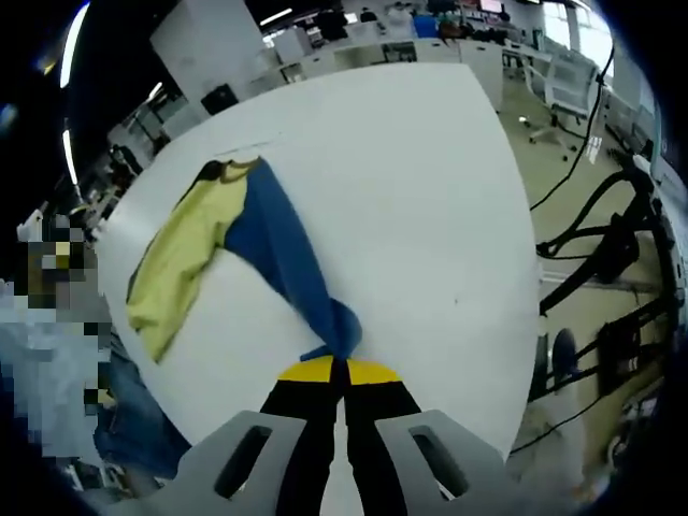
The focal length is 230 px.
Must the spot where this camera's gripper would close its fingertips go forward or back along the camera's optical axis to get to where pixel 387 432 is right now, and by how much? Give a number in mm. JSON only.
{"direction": "back", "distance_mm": 70}

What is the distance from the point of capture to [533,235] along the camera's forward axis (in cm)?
18.0

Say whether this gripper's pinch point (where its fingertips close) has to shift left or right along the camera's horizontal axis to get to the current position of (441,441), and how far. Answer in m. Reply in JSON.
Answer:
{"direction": "right", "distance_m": 0.021}

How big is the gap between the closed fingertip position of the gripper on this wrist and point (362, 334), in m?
0.064

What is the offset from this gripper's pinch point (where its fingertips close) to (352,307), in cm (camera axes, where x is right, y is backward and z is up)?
(0.0, -7.9, 1.1)

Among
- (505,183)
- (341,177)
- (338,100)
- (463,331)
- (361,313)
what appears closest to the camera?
(463,331)

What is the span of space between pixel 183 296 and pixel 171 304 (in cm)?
2.6

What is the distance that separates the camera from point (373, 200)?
270mm

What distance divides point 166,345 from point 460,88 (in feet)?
2.668

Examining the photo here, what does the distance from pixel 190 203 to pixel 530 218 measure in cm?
59.3

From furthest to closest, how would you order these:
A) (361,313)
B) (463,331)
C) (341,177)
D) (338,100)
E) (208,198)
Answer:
1. (338,100)
2. (208,198)
3. (341,177)
4. (361,313)
5. (463,331)

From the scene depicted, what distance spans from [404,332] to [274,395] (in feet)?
0.431

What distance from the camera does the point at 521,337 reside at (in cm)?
14.1

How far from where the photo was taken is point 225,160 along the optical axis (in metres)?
0.517

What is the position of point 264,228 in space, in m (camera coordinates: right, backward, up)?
(-0.100, -0.291, 0.041)

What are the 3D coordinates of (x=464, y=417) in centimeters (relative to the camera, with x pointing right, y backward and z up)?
(9.7, -12.6, -12.3)

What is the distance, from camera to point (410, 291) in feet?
0.650

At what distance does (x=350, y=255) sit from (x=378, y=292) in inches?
2.08

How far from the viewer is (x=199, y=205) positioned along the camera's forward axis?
42.1cm

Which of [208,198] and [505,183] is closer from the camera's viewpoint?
[505,183]

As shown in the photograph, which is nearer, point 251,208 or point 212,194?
point 251,208

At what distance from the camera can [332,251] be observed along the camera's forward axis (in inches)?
9.77

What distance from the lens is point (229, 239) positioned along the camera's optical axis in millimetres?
309

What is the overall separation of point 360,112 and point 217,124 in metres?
0.881

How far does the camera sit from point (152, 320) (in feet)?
0.933

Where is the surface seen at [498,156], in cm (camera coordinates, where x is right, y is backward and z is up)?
(22.9, -24.8, 15.0)

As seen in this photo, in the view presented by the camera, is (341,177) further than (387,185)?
Yes
